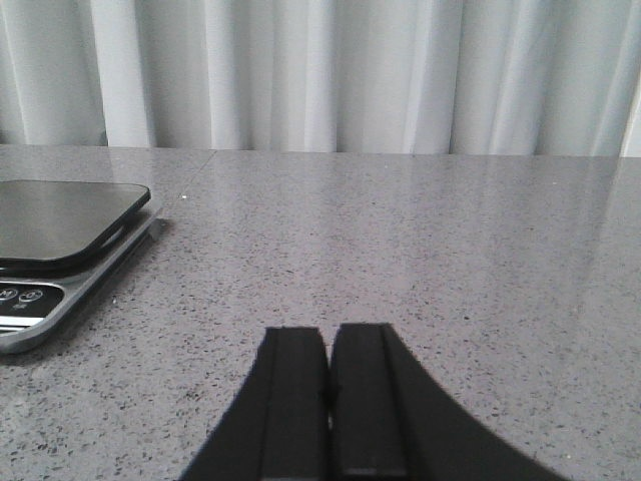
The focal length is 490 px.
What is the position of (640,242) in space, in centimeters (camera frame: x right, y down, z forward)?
(27.9, 1.1, 43.0)

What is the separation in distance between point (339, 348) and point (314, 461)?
0.031 m

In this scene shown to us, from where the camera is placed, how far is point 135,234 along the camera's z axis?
37.7cm

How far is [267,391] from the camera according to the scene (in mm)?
82

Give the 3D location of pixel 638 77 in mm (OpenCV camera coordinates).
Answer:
(436, -205, 674)

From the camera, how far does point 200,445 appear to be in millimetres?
216

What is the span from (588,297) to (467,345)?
116mm

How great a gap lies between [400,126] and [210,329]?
50.0cm

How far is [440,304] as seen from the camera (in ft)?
1.078

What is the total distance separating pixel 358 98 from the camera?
704mm

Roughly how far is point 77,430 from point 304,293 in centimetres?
15.8

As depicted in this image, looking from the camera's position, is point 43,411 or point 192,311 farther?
point 192,311

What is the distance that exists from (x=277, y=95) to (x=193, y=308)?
45.0 cm

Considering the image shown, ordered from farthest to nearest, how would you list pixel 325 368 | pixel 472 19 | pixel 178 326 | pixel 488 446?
1. pixel 472 19
2. pixel 178 326
3. pixel 325 368
4. pixel 488 446

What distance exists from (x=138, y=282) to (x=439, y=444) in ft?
1.026

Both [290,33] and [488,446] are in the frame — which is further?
[290,33]

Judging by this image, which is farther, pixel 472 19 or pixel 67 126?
pixel 67 126

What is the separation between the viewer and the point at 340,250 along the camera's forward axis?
40.2 cm

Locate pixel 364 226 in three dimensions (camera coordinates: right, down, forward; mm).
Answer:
(43, -2, 448)

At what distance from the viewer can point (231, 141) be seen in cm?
70.4

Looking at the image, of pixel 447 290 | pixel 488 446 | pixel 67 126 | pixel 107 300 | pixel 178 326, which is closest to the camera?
pixel 488 446

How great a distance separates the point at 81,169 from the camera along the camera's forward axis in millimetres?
592

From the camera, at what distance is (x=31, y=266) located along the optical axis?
0.989ft
